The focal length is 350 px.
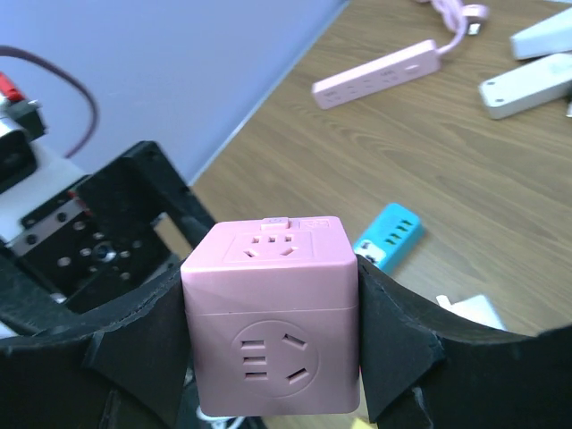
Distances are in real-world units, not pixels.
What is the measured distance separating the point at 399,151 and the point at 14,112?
0.458m

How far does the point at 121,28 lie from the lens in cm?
57.1

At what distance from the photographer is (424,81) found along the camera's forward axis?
1.791 feet

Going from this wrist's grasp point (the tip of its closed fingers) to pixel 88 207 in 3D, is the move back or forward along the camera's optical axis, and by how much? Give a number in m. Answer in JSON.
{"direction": "forward", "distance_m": 0.069}

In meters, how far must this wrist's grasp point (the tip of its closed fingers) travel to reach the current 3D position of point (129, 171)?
0.141

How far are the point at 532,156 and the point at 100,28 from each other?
2.131ft

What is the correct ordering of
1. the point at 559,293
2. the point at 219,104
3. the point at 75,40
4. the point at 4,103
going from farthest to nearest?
the point at 219,104 → the point at 75,40 → the point at 559,293 → the point at 4,103

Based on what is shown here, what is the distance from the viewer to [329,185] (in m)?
0.557

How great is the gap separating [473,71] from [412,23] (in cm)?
16.6

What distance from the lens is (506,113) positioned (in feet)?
1.460

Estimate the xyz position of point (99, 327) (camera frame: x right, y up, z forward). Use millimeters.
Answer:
(-42, -25, 79)

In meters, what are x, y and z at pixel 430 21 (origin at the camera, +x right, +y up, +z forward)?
(0.241, 0.331, 0.590)

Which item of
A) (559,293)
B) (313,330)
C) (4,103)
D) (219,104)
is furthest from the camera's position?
(219,104)

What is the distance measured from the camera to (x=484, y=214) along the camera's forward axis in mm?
424

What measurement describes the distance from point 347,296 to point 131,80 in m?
0.649

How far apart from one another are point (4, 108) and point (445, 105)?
512 millimetres

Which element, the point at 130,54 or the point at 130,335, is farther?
the point at 130,54

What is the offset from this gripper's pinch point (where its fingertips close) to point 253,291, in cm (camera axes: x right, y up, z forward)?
(-0.6, -0.4, -3.8)

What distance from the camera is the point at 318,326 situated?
0.369 ft

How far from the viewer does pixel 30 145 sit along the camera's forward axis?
0.627ft

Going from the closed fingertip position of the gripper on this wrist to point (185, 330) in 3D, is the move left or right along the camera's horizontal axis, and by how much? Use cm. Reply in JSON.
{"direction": "left", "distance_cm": 3.0}

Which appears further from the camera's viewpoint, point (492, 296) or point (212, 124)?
point (212, 124)

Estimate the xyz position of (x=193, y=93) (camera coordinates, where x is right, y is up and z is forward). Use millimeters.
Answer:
(-187, 245, 698)

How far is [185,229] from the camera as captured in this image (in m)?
0.245

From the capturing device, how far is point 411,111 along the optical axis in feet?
1.759

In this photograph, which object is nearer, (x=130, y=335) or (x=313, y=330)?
(x=130, y=335)

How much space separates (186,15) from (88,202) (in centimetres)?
52.9
